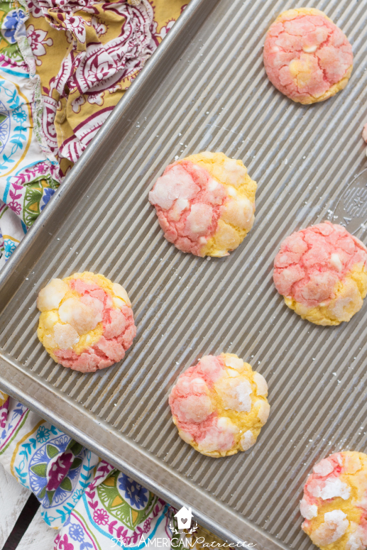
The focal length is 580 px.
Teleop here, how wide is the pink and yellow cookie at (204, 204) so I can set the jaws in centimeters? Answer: 6.5
